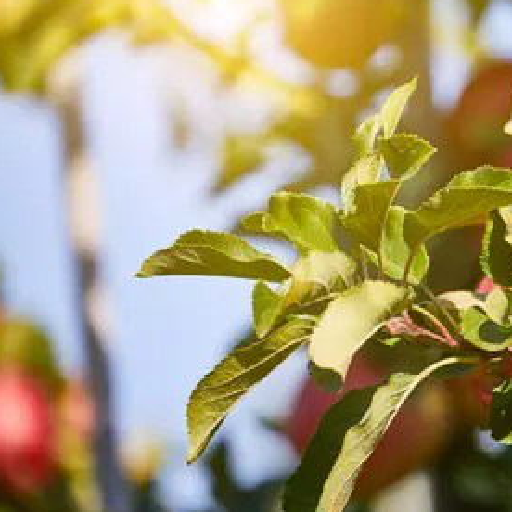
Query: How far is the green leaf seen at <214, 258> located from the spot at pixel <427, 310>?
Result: The green leaf seen at <214, 258> and the spot at pixel <427, 310> are 3.5 in apart.
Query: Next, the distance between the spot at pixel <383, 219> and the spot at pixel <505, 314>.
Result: As the crow flies, the spot at pixel <383, 219> to the spot at pixel <505, 314> is 2.5 in.
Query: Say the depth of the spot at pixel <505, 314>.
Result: The spot at pixel <505, 314> lies at roughly 31.3 in from the camera.
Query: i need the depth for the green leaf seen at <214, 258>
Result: In camera coordinates, the green leaf seen at <214, 258> has a depth of 30.4 in.
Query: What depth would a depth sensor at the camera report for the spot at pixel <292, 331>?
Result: The scene depth at the spot at pixel <292, 331> is 30.0 in.
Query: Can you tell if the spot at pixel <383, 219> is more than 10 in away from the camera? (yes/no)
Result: yes
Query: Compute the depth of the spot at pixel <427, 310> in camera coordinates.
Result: Seen from the camera, the spot at pixel <427, 310> lies at a depth of 31.5 in.
